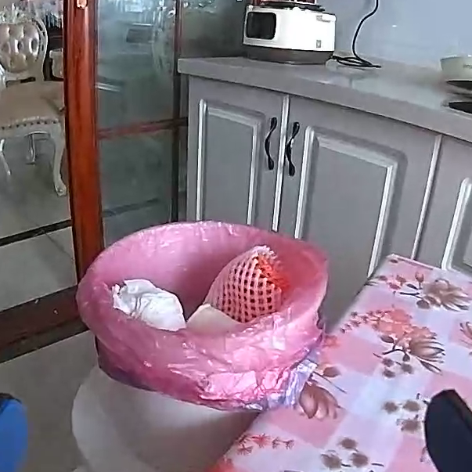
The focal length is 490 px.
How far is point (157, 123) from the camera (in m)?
1.508
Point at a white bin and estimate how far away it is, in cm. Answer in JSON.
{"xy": [151, 437], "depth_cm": 47.9}
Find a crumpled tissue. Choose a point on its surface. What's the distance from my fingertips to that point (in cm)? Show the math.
Where the fingertips would meet: at (226, 389), depth ≈ 13.1 cm
Crumpled tissue: at (147, 302), depth ≈ 44.7 cm
Ahead = object depth − fingertip depth = 44.7 − 13.1 = 31.6 cm
Right of the fingertips ≈ -7.5 cm
Down from the fingertips ≈ 0.2 cm
Distance = √(ahead² + right² + down²) = √(31.6² + (-7.5)² + 0.2²) = 32.5 cm
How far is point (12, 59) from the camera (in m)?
3.015
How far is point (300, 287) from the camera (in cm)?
45.4
